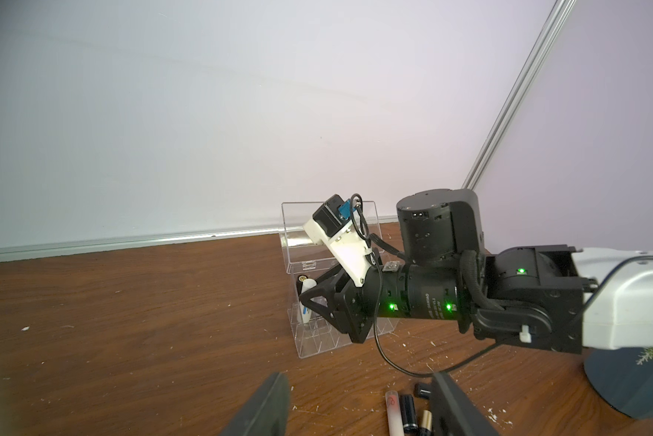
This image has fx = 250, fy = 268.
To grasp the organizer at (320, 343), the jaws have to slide left.
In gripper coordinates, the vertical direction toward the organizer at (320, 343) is down.
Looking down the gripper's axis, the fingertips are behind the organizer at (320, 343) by 23cm.
